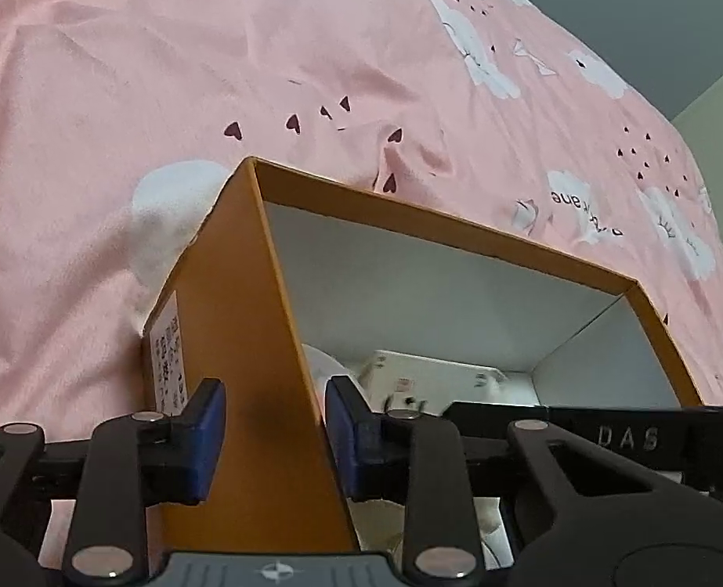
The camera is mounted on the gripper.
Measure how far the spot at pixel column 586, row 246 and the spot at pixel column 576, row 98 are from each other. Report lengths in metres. It's about 0.466 metres.
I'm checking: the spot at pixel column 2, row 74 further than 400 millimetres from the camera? no
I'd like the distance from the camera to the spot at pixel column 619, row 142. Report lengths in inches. Depth: 38.8 inches.
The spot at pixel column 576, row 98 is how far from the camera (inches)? 38.6 inches, roughly.
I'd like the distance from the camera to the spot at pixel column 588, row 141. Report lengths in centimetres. Approximately 89.2 centimetres.
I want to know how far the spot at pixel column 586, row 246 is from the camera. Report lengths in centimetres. Looks like 64.8 centimetres.
